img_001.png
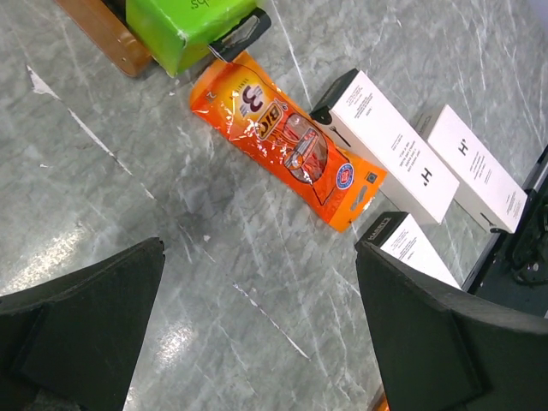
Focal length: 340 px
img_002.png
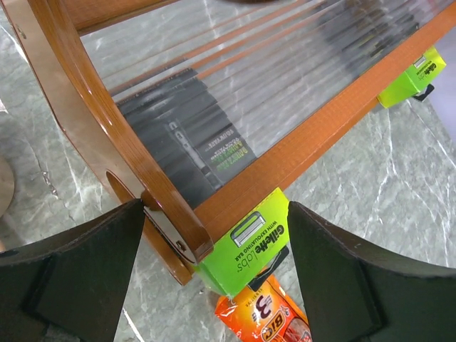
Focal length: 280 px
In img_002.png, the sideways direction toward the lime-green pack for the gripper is right.
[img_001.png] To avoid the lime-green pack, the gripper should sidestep right.
